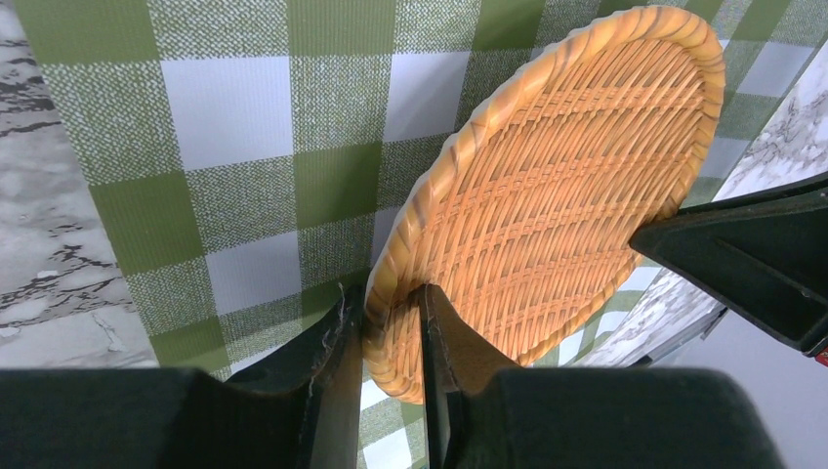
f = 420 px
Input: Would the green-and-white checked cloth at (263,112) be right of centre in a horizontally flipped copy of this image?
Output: yes
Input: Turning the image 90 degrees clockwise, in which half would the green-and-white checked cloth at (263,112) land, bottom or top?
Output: top
